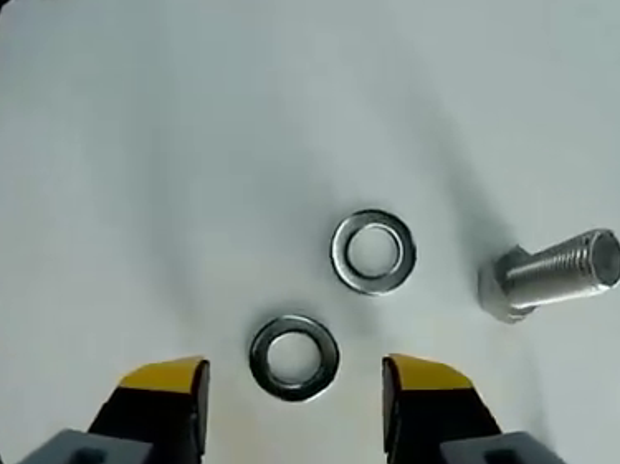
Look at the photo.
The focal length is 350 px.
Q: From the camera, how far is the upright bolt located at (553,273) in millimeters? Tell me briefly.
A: About 92 mm from the camera.
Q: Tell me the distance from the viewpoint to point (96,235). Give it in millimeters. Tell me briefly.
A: Looks like 153 mm.
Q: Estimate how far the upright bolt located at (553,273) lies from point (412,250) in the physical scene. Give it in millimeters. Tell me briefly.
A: Straight line: 65 mm.
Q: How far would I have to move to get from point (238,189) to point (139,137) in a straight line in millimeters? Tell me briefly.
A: approx 66 mm
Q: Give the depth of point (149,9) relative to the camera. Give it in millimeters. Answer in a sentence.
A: Point (149,9) sits about 197 mm away.
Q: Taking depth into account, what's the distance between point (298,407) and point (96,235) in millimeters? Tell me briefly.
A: Roughly 126 mm in a straight line.
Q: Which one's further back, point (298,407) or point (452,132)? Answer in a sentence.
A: Point (452,132) is farther.
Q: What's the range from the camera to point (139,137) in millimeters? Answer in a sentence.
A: I'd estimate 167 mm.
